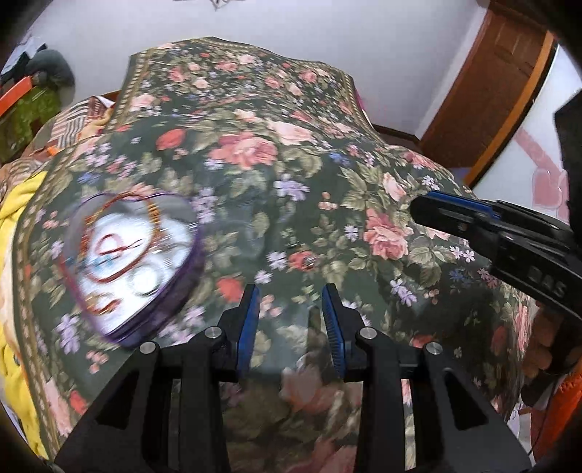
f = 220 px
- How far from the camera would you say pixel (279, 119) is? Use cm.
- 25.2 centimeters
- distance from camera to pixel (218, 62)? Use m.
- 0.478 meters
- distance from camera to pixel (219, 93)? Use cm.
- 42.5 centimeters
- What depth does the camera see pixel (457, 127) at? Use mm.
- 1390 millimeters
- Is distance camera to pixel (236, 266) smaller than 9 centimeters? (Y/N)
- N
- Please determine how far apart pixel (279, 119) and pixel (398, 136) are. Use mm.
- 2168 millimeters
